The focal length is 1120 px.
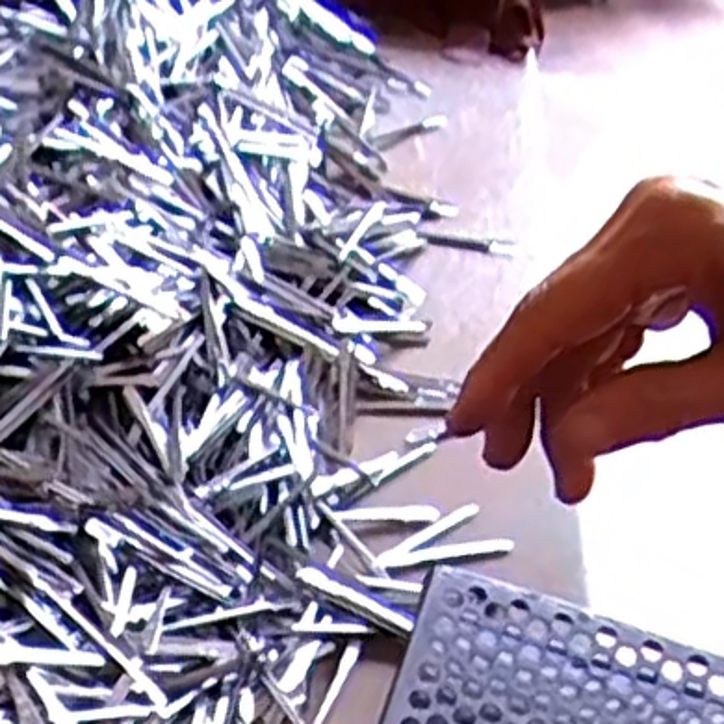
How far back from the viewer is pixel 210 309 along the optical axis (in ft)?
1.871

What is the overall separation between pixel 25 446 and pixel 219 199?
0.212 m

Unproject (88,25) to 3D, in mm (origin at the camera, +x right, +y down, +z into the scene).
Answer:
(-173, -213, 706)

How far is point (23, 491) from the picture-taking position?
45.9cm

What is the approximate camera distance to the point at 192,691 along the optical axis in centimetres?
45.2

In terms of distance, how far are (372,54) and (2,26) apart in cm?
25.9

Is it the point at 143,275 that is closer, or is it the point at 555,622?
the point at 555,622

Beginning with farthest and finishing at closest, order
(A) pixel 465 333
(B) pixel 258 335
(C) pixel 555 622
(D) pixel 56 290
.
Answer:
(A) pixel 465 333 > (B) pixel 258 335 > (D) pixel 56 290 > (C) pixel 555 622

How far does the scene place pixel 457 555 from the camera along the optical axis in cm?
54.3

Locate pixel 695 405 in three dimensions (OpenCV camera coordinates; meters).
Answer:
(0.083, 0.011, 0.285)

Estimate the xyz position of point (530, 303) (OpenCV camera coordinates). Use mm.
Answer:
(43, -15, 293)

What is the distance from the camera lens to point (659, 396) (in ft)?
0.946

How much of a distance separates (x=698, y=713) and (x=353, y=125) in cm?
44.9

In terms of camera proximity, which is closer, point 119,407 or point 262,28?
point 119,407

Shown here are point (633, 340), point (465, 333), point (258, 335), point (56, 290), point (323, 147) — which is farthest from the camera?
point (323, 147)

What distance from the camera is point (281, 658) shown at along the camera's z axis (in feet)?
1.585

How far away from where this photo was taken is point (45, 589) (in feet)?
1.434

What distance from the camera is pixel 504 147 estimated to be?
74.9 cm

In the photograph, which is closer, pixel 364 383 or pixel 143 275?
pixel 143 275

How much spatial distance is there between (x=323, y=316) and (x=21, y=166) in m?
0.176

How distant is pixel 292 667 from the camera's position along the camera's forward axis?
481mm

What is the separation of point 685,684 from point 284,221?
342 mm

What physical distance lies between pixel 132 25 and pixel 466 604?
0.458 metres
